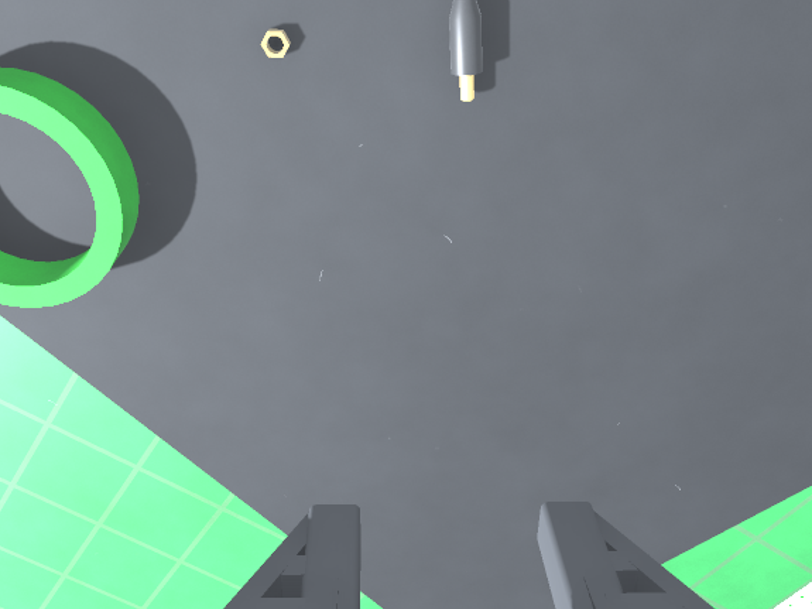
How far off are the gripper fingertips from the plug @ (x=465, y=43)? approx 23.1 centimetres
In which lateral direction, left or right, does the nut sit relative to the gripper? Hmm, left.
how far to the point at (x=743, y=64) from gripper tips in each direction Move 13.6 centimetres to the right, 1.7 centimetres up and 23.7 centimetres forward.
